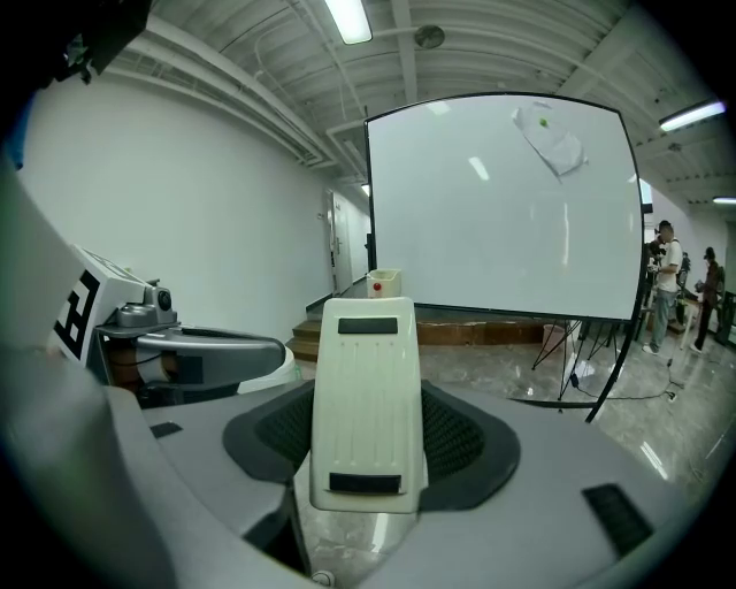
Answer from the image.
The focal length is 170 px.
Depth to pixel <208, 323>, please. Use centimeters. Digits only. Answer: 126.1
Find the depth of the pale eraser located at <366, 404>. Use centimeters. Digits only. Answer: 7.7
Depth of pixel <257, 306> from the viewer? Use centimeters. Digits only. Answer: 179.8
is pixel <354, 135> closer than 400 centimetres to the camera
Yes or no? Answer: yes
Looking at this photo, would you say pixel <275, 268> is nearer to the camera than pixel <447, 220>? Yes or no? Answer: no
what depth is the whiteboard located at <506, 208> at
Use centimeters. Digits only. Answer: 49.7
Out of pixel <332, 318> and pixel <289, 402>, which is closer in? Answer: pixel <289, 402>
